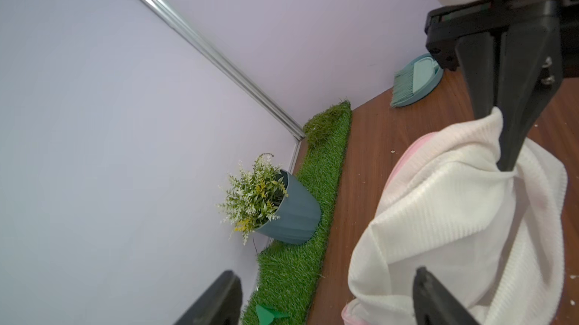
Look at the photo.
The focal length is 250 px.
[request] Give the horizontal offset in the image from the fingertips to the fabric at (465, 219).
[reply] 0.073 m right
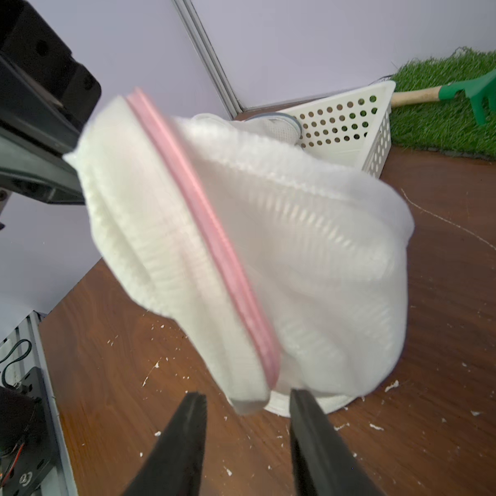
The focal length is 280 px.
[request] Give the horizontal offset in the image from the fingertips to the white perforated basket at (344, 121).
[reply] 0.153 m right
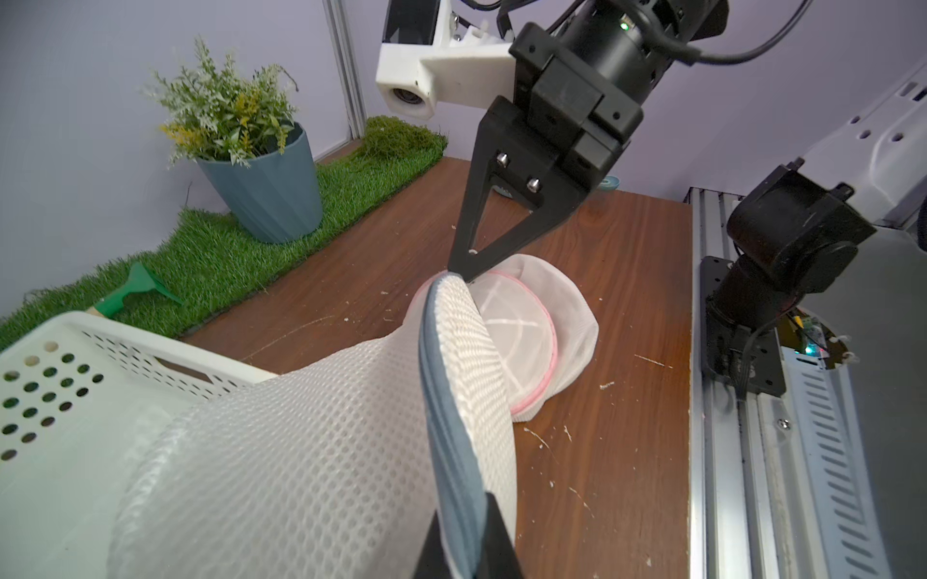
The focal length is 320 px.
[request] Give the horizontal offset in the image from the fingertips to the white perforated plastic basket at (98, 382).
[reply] 0.357 m left
